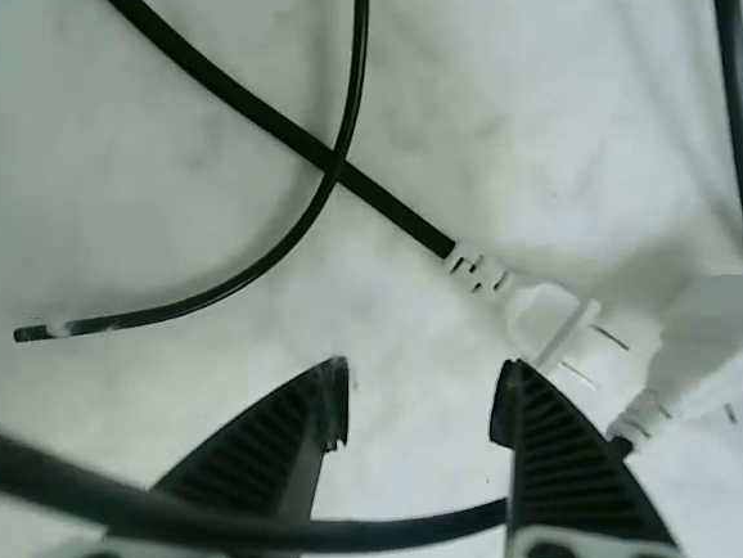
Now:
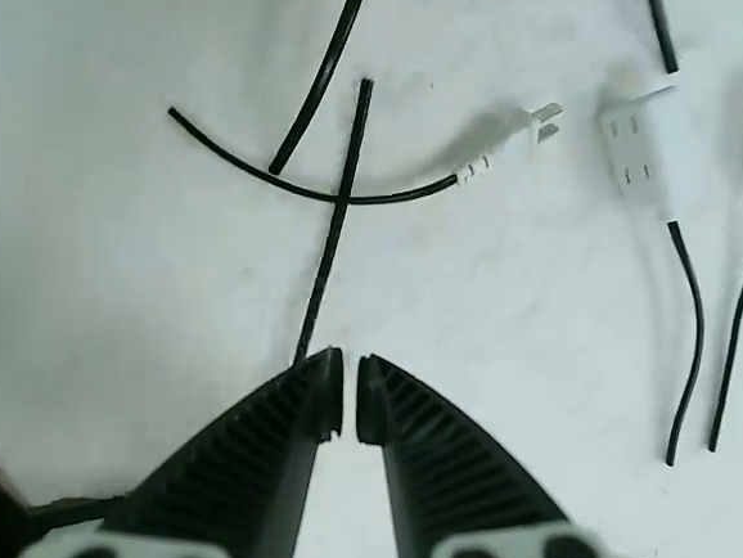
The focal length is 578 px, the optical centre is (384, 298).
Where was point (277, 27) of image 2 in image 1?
[40, 193]
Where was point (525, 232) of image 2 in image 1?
[469, 493]
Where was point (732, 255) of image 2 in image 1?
out of view
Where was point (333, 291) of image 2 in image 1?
out of view
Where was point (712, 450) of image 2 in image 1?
out of view
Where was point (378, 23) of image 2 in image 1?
[227, 186]
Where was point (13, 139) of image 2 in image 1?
out of view
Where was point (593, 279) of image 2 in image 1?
hidden
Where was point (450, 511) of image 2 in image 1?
on the gripper
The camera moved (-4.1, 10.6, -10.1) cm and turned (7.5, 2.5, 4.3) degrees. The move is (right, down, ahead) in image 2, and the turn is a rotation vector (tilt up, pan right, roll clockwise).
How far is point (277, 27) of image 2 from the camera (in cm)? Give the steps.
Match in image 1: (40, 193)
Lens distortion: small
Without the rotation = (40, 193) rotated by (-7.5, -2.5, -4.3) degrees = (5, 295)
Parallax in x = 5 − 277 = -272 px
Pixels from centre = 5 − 384 = -379 px
Depth = (focal length × move right − pixels from centre × move ahead) / parallax = (578 × (-4.1) − (-379) × (-10.1)) / (-272) = (-2369.8 − 3827.9) / (-272) = -6197.7 / (-272) = 22.8 cm
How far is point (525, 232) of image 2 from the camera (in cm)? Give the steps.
Match in image 1: (469, 493)
Lens distortion: small
Without the rotation = (469, 493) rotated by (-7.5, -2.5, -4.3) degrees = (465, 574)
Parallax in y = 574 − 232 = 342 px
Pixels from centre = 574 − 298 = 276 px
Depth = (focal length × move down − pixels from centre × move ahead) / parallax = (578 × 10.6 − 276 × (-10.1)) / 342 = (6126.8 − (-2787.6)) / 342 = 8914.4 / 342 = 26.1 cm
